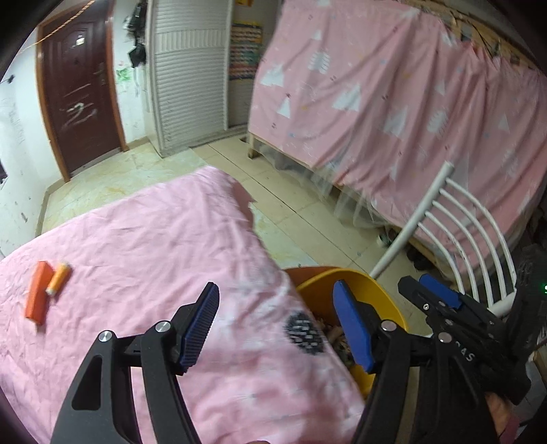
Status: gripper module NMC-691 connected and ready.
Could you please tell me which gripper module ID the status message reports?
The status message reports gripper module ID NMC-691.
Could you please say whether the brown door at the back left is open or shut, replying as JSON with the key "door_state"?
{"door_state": "shut"}
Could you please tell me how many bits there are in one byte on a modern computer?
Eight bits
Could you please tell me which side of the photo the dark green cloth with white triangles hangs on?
The cloth with white triangles hangs on the right side, but it is pink rather than dark green.
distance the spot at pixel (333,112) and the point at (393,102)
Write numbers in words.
three hundred seventy-nine millimetres
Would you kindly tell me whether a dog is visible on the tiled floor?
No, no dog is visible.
